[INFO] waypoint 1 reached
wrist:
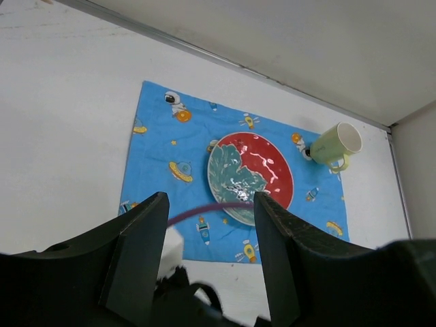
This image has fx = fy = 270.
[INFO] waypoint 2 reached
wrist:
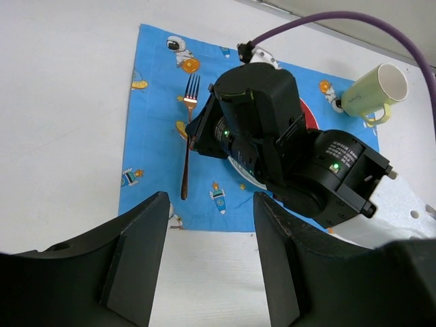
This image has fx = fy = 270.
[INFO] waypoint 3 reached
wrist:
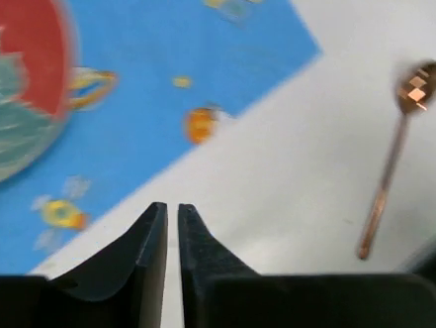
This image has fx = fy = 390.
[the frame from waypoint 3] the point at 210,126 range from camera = 35.9cm
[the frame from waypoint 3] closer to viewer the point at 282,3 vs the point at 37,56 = the point at 37,56
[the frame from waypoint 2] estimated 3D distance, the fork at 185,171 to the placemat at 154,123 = 9.9cm
